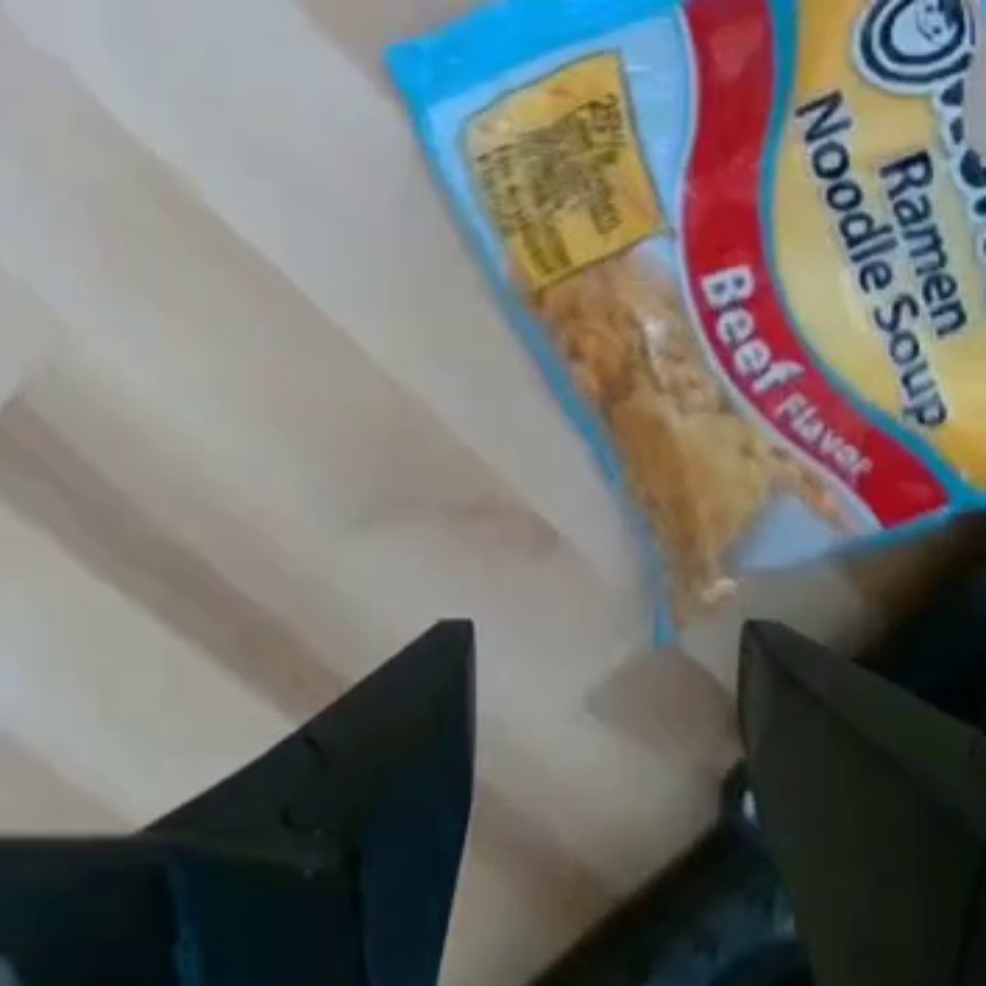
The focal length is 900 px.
[request] Forward distance along the gripper's axis, fingertips to the packet? [centimeters] Digits only.
[reply] 7.4
[request] Does the packet lie on the left-hand or right-hand side of the gripper?
[reply] right
